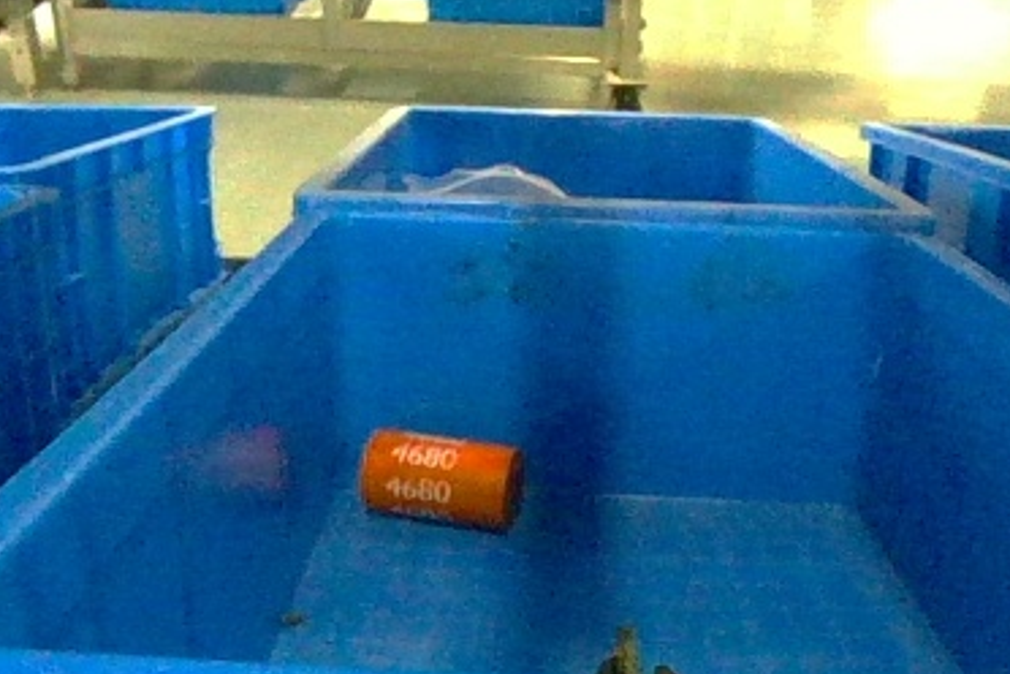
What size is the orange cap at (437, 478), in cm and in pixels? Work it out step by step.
True size ~ 8.3 cm
Endpoints: (363, 468), (519, 491)
Apparent size = sqrt((519 - 363)**2 + (491 - 468)**2) = 158 px
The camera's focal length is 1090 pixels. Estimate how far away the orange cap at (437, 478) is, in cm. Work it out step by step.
Distance = focal length * true size / apparent size = 1090 * 8.3 / 158 = 57.3 cm
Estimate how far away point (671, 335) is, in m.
0.59
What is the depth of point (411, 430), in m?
0.60
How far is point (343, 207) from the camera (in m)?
0.58
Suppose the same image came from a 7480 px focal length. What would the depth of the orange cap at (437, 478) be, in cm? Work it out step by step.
Distance = focal length * true size / apparent size = 7480 * 8.3 / 158 = 392.9 cm
